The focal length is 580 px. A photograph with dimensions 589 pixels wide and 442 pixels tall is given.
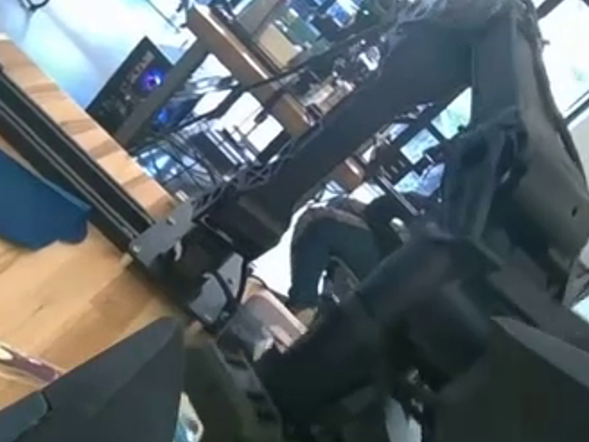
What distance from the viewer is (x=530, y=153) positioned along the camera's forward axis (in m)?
0.282

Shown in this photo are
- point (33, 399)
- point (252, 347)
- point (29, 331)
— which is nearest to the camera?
point (33, 399)

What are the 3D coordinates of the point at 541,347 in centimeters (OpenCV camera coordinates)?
(3.8, 2.0, 9.0)

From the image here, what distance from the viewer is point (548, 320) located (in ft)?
0.771

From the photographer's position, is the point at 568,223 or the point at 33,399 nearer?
the point at 33,399

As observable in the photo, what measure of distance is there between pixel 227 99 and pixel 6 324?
2457 millimetres

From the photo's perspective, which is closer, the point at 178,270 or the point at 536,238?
the point at 536,238

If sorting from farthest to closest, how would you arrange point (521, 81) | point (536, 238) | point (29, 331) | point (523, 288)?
point (29, 331)
point (521, 81)
point (536, 238)
point (523, 288)

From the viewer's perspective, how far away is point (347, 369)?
0.294 metres

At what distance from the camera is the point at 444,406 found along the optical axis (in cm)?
23.2

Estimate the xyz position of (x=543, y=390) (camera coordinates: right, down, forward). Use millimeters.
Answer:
(37, 25, 86)

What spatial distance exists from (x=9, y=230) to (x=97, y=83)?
2589 millimetres

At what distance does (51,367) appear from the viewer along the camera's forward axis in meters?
0.462

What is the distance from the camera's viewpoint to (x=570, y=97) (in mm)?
3981

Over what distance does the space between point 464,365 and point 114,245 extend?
19.36 inches

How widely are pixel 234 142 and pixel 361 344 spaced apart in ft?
8.607

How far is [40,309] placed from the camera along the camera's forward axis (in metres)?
0.503

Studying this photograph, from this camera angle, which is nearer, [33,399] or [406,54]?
[33,399]

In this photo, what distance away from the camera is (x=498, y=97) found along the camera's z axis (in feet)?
1.129

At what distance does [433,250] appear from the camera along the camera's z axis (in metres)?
0.284

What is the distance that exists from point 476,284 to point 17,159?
1.766ft

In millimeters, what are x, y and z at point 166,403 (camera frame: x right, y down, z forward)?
(-20, 29, 91)

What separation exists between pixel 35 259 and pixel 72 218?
79 mm
